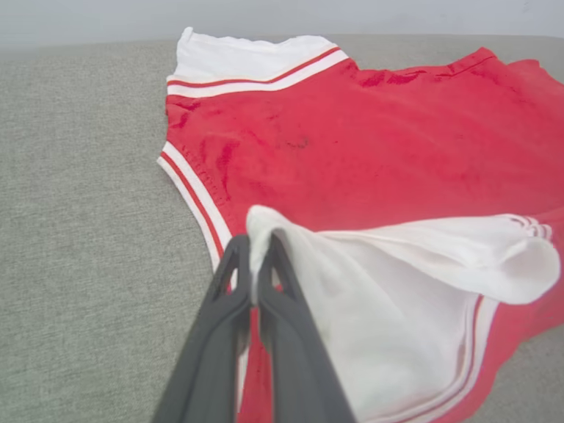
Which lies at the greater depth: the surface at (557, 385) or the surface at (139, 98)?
surface at (139, 98)
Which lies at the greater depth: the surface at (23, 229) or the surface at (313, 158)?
surface at (313, 158)
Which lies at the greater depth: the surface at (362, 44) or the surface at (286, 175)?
surface at (362, 44)
